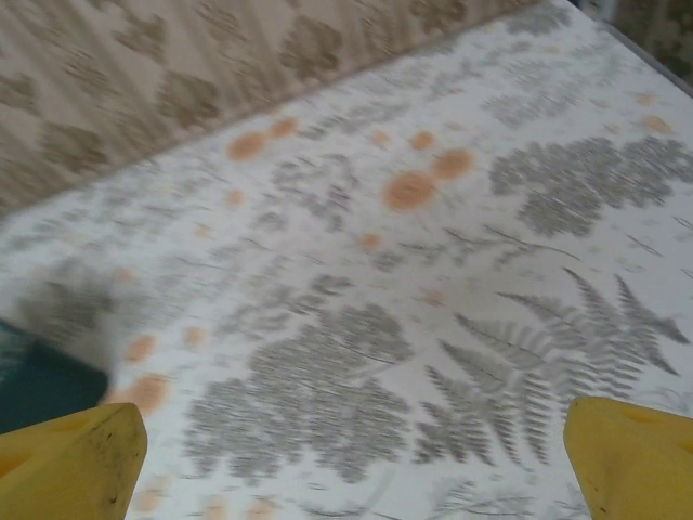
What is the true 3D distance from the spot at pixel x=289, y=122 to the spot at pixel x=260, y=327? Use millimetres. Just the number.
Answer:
219
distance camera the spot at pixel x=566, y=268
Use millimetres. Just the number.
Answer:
259
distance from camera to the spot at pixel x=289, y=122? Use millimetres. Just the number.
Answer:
417
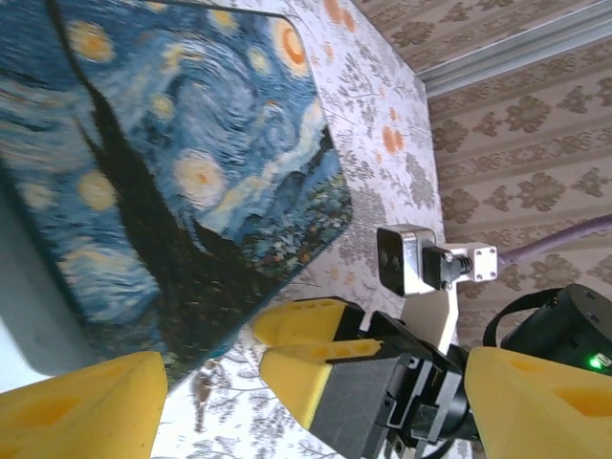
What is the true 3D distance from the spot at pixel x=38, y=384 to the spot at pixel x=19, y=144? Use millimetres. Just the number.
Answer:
63
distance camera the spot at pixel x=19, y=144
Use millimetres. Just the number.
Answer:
98
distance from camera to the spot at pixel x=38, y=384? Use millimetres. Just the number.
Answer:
73
